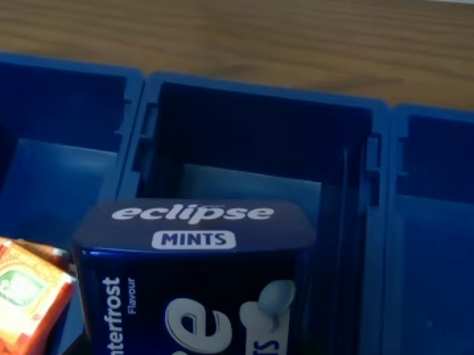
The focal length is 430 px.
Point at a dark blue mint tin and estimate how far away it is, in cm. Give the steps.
Pixel: (197, 309)
Endpoints: (83, 313), (291, 313)
Size in the image = 291 - 83 = 208 px
Actual size ≈ 3.2 cm
Distance = focal length × actual size / size in the image = 430 × 3.2 / 208 = 6.6 cm
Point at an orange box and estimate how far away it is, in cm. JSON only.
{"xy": [4, 329], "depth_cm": 17.8}
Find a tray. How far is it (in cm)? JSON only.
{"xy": [446, 256], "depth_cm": 22.5}
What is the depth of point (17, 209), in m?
0.236
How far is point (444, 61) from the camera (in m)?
0.269
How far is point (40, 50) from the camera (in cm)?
28.4
